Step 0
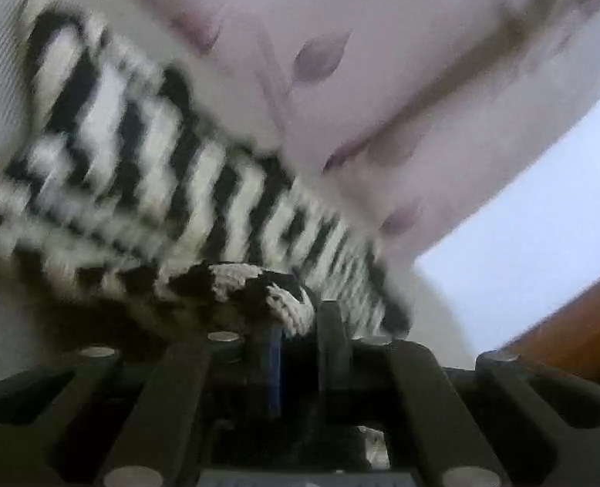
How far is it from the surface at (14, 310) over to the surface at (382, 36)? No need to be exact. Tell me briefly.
About 59 centimetres apart.
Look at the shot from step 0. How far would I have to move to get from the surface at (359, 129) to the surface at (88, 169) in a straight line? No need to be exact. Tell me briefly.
Around 53 centimetres.
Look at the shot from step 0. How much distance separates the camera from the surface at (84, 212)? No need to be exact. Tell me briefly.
The camera is 29 centimetres from the surface at (84, 212).
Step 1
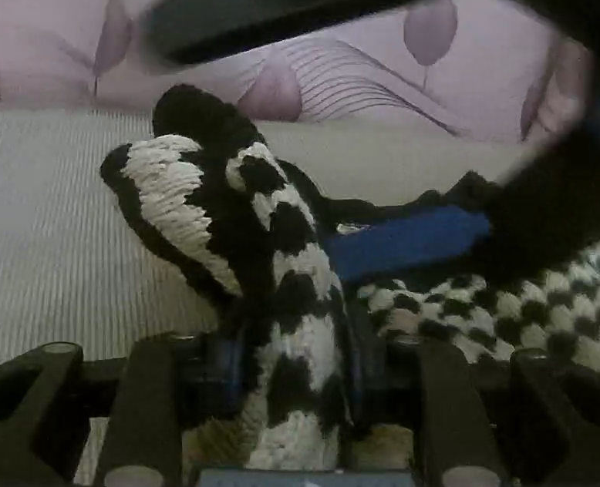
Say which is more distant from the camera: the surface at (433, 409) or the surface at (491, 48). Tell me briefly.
The surface at (491, 48) is further away.
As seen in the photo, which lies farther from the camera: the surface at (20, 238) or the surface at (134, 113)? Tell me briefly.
The surface at (134, 113), by depth.
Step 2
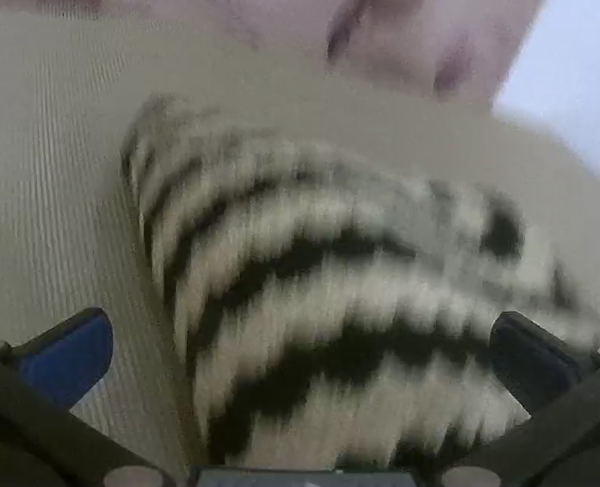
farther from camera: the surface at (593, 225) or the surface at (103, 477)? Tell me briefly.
I'd go with the surface at (593, 225).
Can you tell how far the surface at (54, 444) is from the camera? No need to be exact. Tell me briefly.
Somewhere near 7 centimetres.
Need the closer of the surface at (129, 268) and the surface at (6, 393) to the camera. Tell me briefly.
The surface at (6, 393) is closer to the camera.
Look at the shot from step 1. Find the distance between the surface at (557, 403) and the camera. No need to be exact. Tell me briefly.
It's 8 centimetres away.
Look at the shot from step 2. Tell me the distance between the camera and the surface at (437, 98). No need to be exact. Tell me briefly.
64 centimetres.
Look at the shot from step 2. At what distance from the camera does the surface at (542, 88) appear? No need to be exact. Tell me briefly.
72 centimetres.
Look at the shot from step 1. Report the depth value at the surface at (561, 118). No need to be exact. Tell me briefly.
I'd say 53 centimetres.
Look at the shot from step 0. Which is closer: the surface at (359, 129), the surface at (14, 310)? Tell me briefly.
The surface at (14, 310) sits closer.
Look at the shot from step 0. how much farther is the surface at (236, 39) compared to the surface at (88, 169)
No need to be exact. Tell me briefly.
Estimated 35 centimetres.
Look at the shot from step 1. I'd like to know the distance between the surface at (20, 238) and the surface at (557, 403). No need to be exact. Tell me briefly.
~27 centimetres
